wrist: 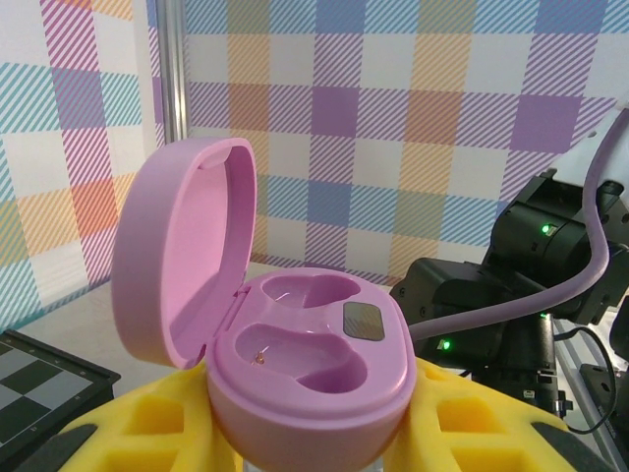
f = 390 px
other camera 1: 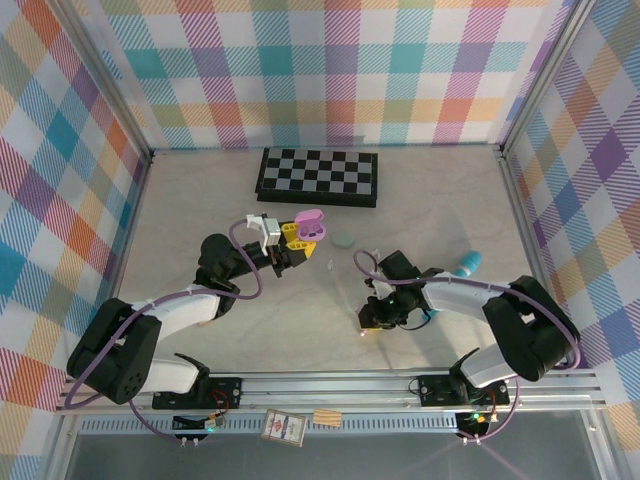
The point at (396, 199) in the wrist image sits 730 millimeters from the camera.
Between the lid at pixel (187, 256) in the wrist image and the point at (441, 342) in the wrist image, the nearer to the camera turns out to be the lid at pixel (187, 256) in the wrist image.
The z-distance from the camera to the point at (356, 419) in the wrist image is 57 millimeters.
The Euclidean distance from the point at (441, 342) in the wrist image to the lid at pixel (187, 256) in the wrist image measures 195 millimeters.
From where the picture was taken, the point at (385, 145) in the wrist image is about 707 millimeters away.
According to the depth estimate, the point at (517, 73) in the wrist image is 611 millimeters from the camera.
